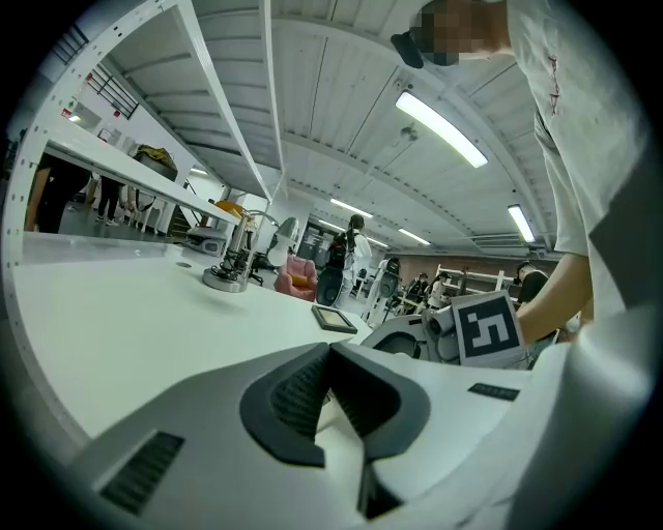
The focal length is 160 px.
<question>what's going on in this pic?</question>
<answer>A fisheye wrist view shows dark gripper jaws over a white table in a busy indoor workspace, with a person in a light top standing at the right and others in the background.</answer>
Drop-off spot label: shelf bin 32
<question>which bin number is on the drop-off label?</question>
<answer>bin 32</answer>
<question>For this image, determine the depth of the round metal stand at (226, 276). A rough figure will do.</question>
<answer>0.4 meters</answer>
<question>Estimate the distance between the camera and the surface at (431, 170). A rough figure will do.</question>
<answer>2.1 meters</answer>
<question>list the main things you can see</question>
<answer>white table, gripper jaws, metal stand, small dark frame, armchair, people, ceiling lights</answer>
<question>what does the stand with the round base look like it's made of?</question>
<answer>shiny metal</answer>
